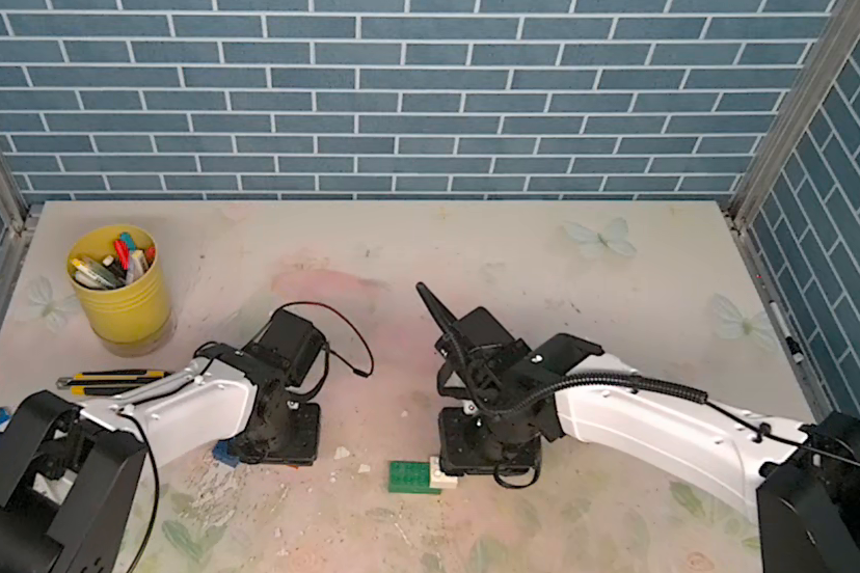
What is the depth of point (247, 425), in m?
0.69
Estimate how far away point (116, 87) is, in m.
1.09
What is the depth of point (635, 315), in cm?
111.5
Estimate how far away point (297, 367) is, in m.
0.79
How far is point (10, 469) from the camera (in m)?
0.50
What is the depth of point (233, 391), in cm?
65.0
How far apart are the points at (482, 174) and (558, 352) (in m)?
0.62
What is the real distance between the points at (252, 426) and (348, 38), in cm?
57.1
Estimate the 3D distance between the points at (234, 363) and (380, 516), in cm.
32.9
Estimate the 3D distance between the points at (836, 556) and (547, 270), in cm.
73.8
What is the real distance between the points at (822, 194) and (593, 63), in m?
0.38
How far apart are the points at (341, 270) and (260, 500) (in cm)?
38.0
